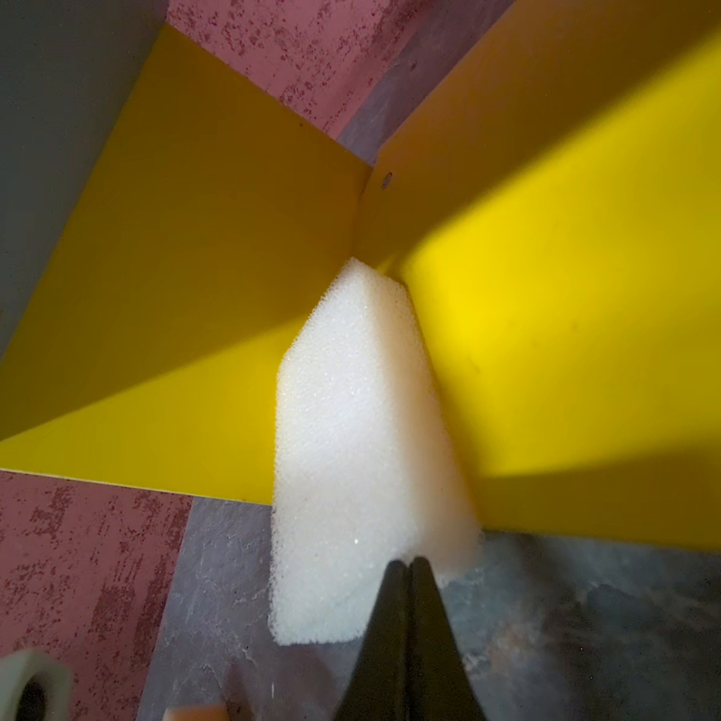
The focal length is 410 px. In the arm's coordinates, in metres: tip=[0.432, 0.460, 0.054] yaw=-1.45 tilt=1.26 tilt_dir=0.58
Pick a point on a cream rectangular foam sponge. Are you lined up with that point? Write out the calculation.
Cream rectangular foam sponge: pixel (371, 501)
Going straight down, the gripper lands at: (502, 586)
Offset right in the picture ≈ -0.015 m
Offset up in the picture ≈ 0.019 m
Picture right, in the arm's axes = (cos(yaw), sin(yaw)) = (cos(-1.45), sin(-1.45)) = (0.121, -0.993)
Picture up, in the arm's axes = (-sin(yaw), cos(yaw)) = (0.993, 0.121)
Move = offset right × picture right + offset up × picture up = -0.015 × (0.121, -0.993) + 0.019 × (0.993, 0.121) = (0.017, 0.017) m
New position = tip + move = (0.432, 0.460) + (0.017, 0.017) = (0.449, 0.477) m
Length of the move = √(0.017² + 0.017²) = 0.024 m
Lined up (within 0.02 m)? 0.024 ≥ 0.02, so no
